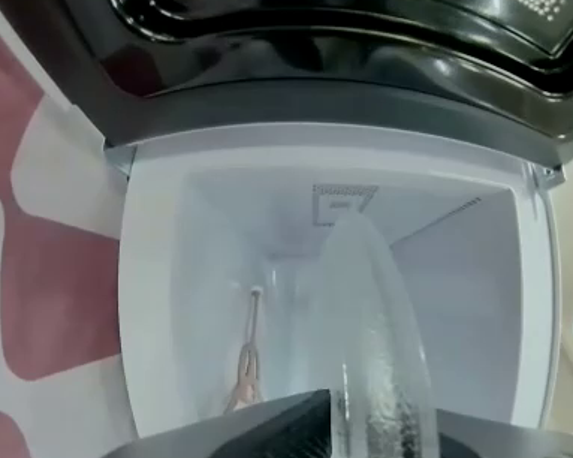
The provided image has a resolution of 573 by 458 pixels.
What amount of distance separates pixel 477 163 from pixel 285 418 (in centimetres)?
15.0

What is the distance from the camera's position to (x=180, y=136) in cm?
11.4

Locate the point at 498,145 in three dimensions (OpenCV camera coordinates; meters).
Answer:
(0.095, -0.046, 0.078)

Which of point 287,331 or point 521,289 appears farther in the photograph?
point 287,331

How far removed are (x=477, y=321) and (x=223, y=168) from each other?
0.166m

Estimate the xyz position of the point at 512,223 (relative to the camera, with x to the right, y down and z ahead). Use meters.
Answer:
(0.116, -0.010, 0.084)

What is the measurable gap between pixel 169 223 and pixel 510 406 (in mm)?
199

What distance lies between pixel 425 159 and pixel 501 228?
0.060 metres

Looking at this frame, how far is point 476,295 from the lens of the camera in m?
0.104

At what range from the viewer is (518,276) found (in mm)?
74

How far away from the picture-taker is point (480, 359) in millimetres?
88

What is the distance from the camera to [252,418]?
7.0 centimetres

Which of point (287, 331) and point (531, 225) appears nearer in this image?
point (531, 225)

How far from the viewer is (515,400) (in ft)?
0.178

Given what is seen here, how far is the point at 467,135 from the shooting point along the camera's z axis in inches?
3.15

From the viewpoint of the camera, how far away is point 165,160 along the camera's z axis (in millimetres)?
113

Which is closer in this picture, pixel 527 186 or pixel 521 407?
pixel 521 407

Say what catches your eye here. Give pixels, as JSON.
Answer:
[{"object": "microwave", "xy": [317, 267]}, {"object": "turntable plate", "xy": [373, 339]}]
